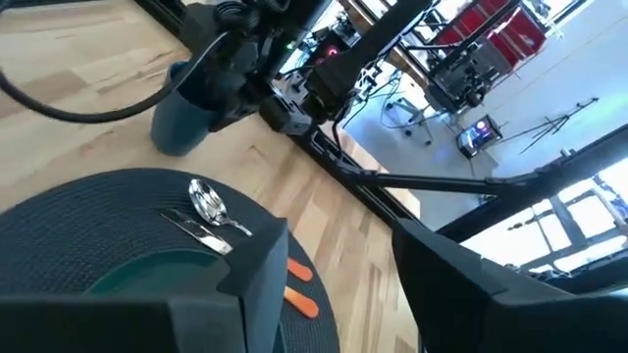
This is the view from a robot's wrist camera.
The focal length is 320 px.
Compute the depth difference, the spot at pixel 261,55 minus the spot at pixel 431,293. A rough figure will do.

24 centimetres

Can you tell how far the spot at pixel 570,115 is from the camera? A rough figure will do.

352 centimetres

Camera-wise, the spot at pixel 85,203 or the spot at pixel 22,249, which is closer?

The spot at pixel 22,249

